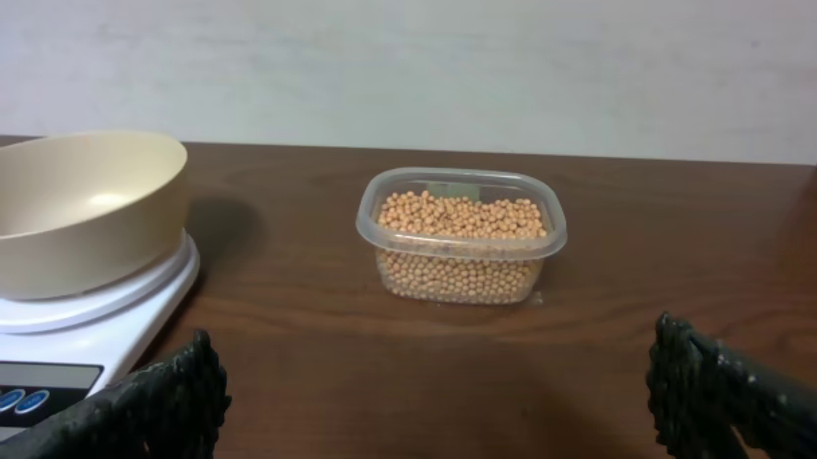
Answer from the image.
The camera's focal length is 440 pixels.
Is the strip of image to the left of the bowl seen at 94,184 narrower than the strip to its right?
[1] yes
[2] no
[1]
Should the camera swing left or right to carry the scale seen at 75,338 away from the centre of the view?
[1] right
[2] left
[1]
